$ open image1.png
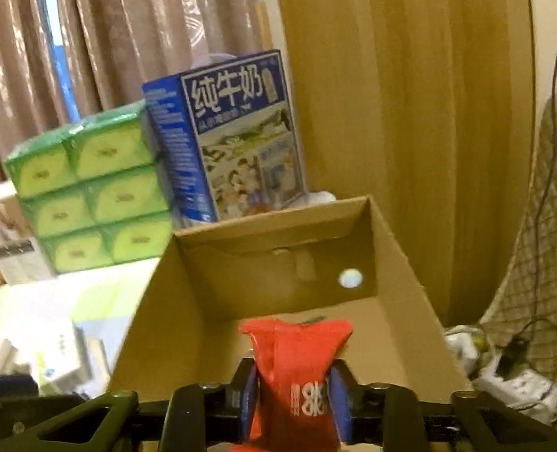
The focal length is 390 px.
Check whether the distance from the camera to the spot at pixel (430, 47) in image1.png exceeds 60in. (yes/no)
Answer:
No
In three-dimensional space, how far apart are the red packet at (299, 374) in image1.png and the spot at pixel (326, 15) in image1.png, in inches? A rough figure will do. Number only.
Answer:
25
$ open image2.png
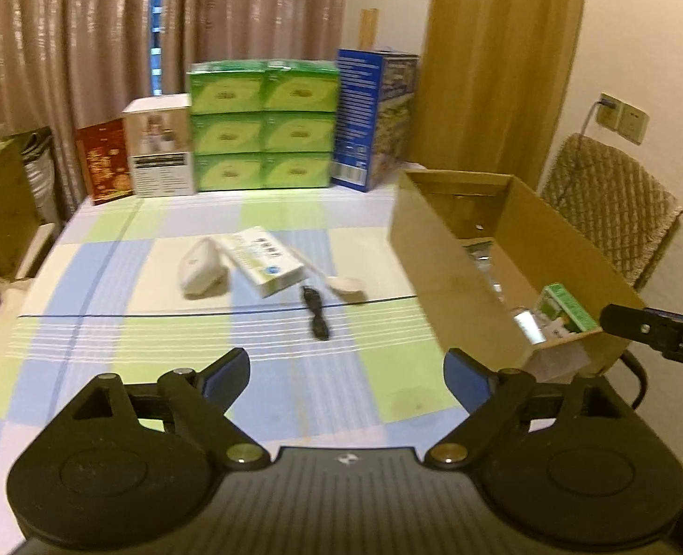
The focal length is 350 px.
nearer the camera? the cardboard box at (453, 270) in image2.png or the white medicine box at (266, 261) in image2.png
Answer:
cardboard box
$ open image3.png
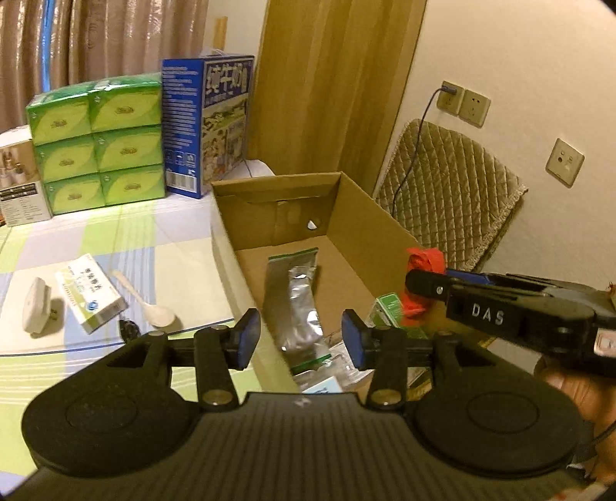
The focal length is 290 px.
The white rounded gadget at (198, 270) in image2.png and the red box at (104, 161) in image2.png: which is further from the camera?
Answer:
red box
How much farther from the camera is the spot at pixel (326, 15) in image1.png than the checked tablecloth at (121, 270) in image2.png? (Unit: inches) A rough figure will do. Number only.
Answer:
6
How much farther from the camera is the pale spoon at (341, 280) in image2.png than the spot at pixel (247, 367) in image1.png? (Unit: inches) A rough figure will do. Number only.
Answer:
14
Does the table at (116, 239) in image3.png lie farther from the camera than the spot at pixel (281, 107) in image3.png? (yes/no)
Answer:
No
